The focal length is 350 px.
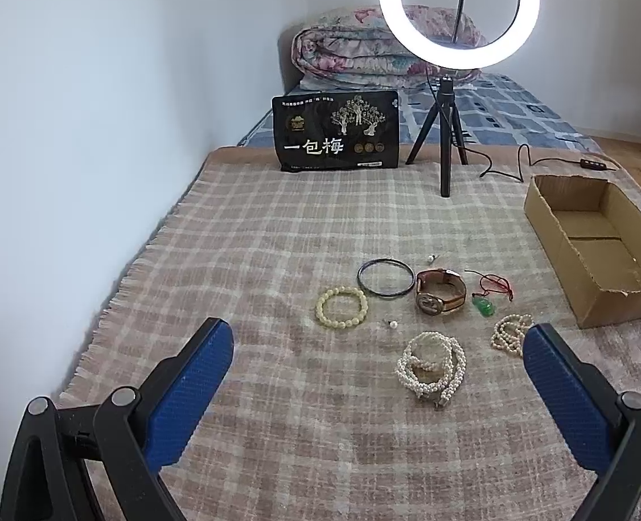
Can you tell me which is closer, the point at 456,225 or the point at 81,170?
the point at 81,170

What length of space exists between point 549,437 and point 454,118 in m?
0.52

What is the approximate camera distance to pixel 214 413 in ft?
1.01

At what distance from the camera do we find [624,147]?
137.9 centimetres

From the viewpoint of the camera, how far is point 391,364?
332 mm

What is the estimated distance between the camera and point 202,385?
9.2cm

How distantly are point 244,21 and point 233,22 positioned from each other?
7.7 cm

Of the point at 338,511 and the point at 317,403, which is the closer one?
the point at 338,511

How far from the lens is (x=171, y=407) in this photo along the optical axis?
0.08m

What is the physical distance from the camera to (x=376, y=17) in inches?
39.46

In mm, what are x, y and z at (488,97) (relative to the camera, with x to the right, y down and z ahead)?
(605, -598, 1079)

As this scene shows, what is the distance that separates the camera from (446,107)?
52.1cm

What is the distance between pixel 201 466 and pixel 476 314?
0.32 m

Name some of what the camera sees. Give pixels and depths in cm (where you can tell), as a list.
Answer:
- large pearl strand [431,367]
- watch [439,292]: 39.2 cm
- plaid blanket [270,229]: 51.8 cm

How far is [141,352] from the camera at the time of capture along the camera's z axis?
0.36 meters

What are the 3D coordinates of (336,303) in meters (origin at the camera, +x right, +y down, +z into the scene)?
(0.018, 0.049, 0.399)

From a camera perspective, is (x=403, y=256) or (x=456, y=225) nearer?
(x=403, y=256)

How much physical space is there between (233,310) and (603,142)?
6.956 feet
